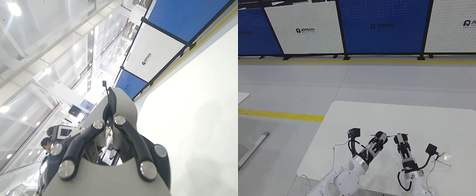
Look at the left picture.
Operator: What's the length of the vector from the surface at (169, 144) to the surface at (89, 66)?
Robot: Approximately 6.55 metres
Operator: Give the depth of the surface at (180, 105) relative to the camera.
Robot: Approximately 0.34 metres
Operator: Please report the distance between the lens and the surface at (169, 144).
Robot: Approximately 0.29 metres
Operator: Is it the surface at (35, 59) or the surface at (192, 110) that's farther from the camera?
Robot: The surface at (35, 59)
